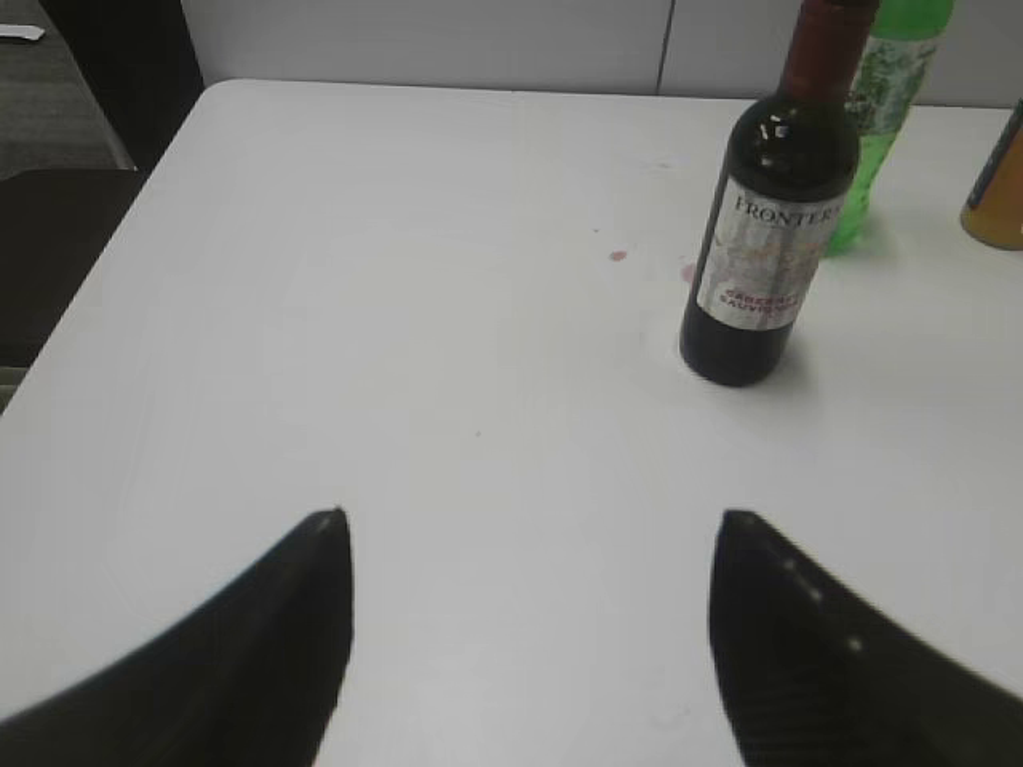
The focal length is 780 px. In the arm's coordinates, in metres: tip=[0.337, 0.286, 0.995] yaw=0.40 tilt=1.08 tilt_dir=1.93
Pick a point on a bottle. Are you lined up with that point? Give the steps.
Bottle: at (768, 240)
Spot straight below the gripper: below the picture
Gap right in the picture ≈ 0.124 m
Gap up in the picture ≈ 0.234 m
Picture right, in the arm's axes = (cos(yaw), sin(yaw)) = (cos(0.40), sin(0.40)) = (0.921, 0.389)
Picture up, in the arm's axes = (-sin(yaw), cos(yaw)) = (-0.389, 0.921)
Move = gap right × picture right + gap up × picture up = 0.124 × (0.921, 0.389) + 0.234 × (-0.389, 0.921) = (0.023, 0.264) m
Target = tip + move = (0.337, 0.286) + (0.023, 0.264) = (0.360, 0.550) m
Distance to move = √(0.023² + 0.264²) = 0.265 m
Lined up (within 0.02 m)? 0.265 ≥ 0.02, so no
